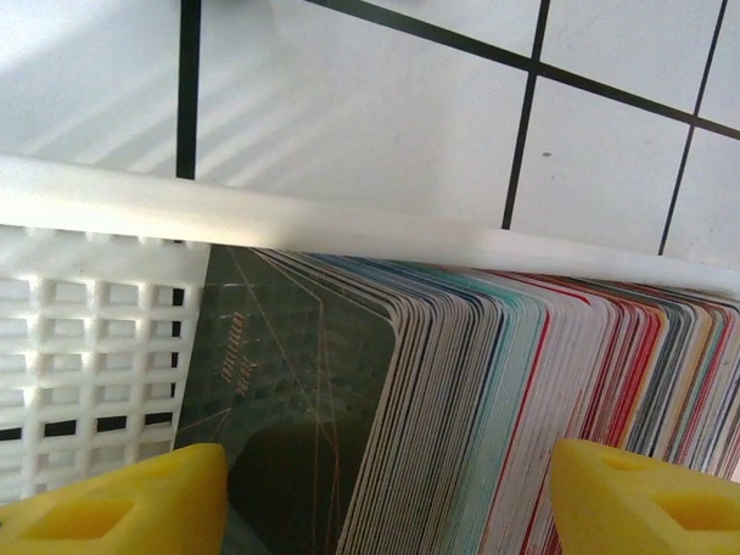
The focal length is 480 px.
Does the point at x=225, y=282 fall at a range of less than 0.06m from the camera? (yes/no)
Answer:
No.
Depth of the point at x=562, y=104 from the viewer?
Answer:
Depth: 15.7cm.
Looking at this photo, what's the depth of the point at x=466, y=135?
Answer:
Roughly 14.0cm.
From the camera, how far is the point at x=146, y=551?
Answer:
Its depth is about 6.0cm.
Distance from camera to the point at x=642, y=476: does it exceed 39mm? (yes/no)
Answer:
Yes.
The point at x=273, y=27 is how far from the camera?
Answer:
Approximately 10.6cm.
